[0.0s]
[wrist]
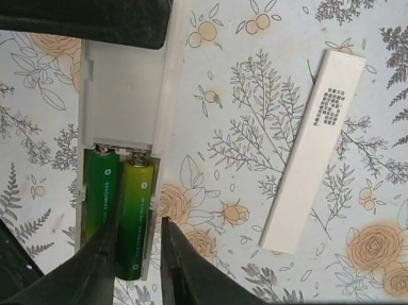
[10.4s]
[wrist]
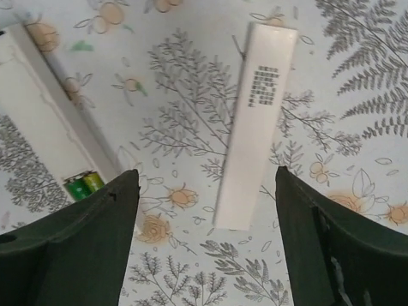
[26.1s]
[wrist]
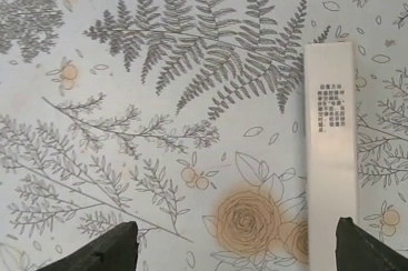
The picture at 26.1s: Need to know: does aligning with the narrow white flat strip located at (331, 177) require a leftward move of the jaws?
No.
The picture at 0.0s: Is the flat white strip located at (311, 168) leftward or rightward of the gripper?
Right.
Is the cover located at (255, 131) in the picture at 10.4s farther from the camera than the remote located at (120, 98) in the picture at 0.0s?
Yes.
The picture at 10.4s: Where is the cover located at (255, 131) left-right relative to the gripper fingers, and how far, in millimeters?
Right 32 mm.
